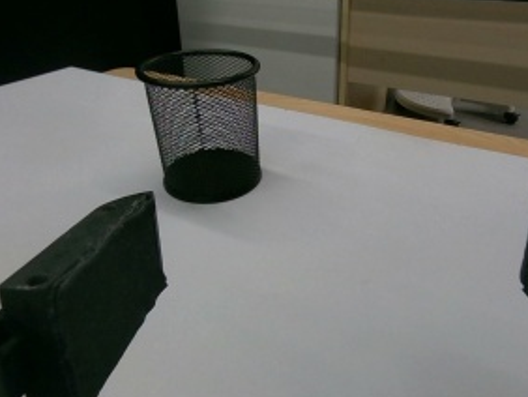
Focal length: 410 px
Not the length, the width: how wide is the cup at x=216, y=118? Approximately 7.6 centimeters.
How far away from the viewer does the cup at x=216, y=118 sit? Looks like 28.9 centimeters.
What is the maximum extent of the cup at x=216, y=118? About 12.5 centimeters.
